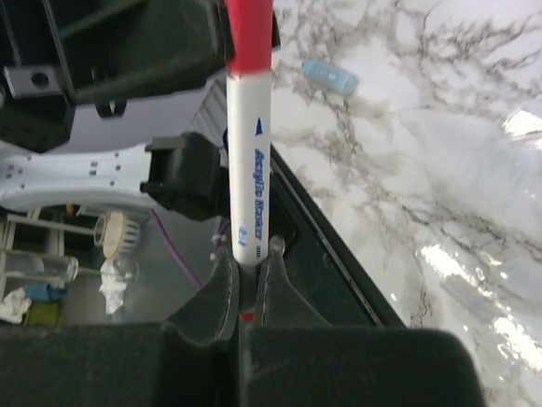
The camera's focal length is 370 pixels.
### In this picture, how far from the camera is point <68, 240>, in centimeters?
250.2 centimeters.

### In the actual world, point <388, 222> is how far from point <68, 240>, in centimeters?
264.9 centimeters.

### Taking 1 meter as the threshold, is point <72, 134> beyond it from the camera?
No.

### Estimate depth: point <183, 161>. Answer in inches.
15.3 inches.

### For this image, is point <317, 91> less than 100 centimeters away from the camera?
Yes.

